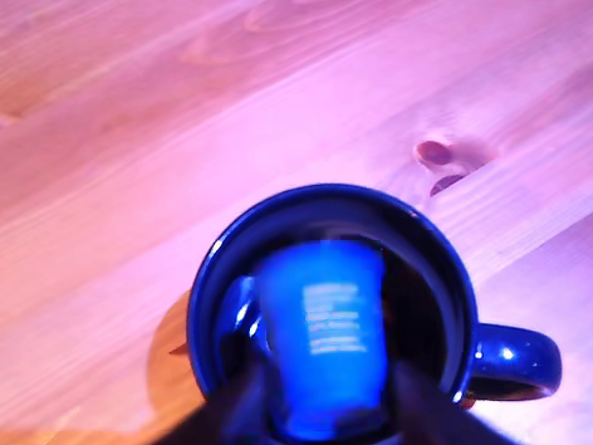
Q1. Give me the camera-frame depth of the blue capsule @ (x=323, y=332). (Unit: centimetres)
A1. I'd estimate 11.9 centimeters.

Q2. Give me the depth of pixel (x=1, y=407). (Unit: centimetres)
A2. 23.6 centimeters, roughly.

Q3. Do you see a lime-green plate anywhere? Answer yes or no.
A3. No

